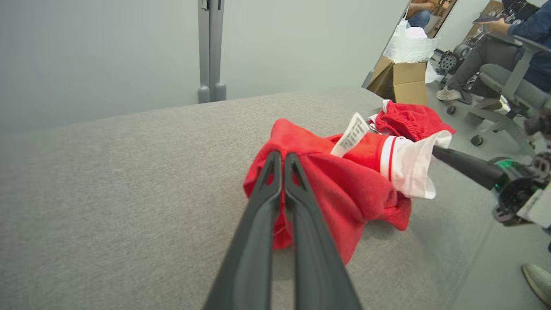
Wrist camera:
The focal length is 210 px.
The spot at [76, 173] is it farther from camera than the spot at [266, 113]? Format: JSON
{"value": false}

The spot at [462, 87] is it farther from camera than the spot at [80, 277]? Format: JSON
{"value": true}

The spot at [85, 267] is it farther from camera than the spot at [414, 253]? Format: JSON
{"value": false}

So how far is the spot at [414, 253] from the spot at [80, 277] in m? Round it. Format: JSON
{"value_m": 0.37}

